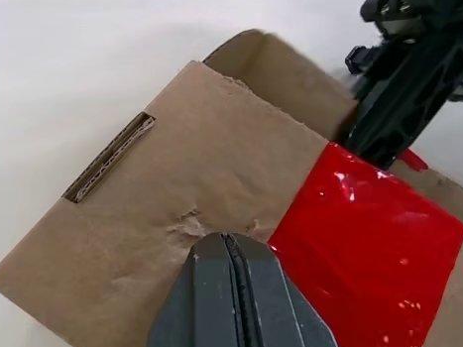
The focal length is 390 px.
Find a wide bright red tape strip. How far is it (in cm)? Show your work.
Position in the image: (367, 248)
Opposite edges: (283, 219), (436, 311)
Size in pixels = √((436 - 283)² + (311 - 219)²) = 179 px
Real size ≈ 4.7 cm
Depth = focal length · real size / size in pixels = 390 · 4.7 / 179 = 10.2 cm
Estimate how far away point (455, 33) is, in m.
0.147
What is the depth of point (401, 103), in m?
0.154
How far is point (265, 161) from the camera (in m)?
0.115
